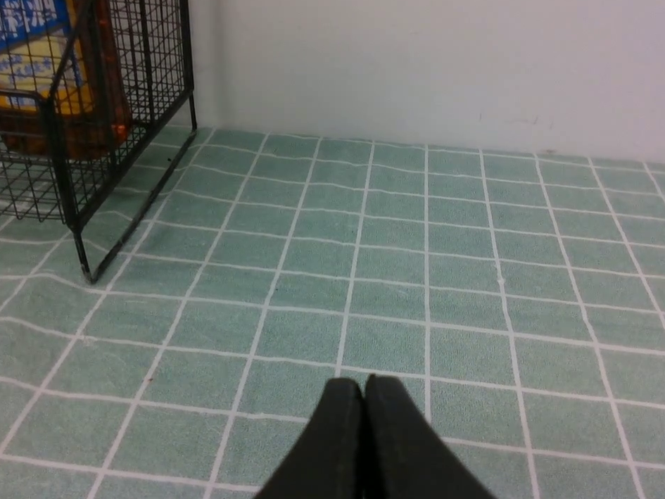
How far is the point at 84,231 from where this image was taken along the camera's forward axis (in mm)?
438

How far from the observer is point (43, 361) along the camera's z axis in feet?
1.101

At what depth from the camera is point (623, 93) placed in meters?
0.542

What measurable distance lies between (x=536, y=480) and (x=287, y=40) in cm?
41.1

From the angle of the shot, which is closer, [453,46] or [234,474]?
[234,474]

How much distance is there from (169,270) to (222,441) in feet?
0.481

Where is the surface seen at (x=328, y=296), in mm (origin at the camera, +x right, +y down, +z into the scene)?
(-2, 29, 394)

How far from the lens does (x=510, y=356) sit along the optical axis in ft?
1.160

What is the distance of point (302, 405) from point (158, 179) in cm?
26.6

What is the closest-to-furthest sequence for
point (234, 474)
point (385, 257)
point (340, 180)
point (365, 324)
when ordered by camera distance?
point (234, 474), point (365, 324), point (385, 257), point (340, 180)

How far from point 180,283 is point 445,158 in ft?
0.915

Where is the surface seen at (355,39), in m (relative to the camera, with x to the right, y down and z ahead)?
(0.019, -0.178, 0.545)

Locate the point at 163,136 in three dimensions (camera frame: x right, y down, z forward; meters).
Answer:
(-0.153, -0.102, 0.584)

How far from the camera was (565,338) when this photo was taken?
0.367 m

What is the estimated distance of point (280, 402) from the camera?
31.8cm

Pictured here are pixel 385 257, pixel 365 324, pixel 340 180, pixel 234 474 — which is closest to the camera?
pixel 234 474

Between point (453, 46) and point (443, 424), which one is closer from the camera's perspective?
point (443, 424)

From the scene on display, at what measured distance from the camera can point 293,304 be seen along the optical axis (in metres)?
0.387

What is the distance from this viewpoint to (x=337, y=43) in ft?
1.802

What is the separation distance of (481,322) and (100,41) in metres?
0.296

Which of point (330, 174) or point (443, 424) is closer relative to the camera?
point (443, 424)

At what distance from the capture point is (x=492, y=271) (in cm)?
42.3

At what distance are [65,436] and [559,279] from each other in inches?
12.02
